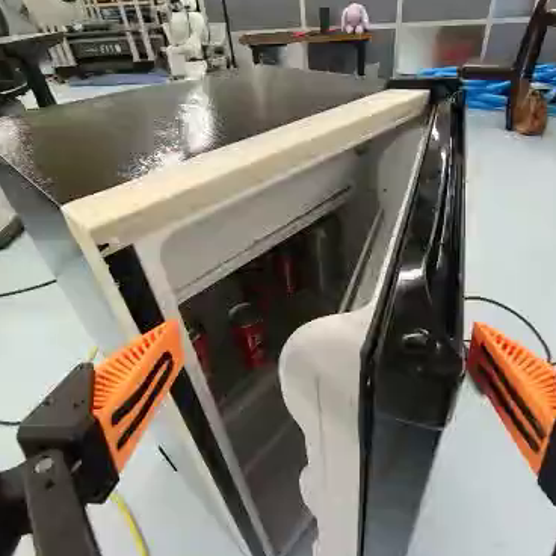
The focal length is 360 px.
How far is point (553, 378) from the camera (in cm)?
13.4
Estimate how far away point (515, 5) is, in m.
3.23
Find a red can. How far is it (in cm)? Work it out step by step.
Pixel: (245, 321)
Edge pixels: (240, 304), (260, 364)
Size in the image = sqrt((260 - 240)**2 + (364 - 304)**2) = 63 px
Actual size ~ 10.6 cm
Distance = focal length * actual size / size in the image = 360 * 10.6 / 63 = 60.6 cm
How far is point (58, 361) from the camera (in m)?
1.11
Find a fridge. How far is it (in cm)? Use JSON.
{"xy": [269, 207], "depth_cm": 44.0}
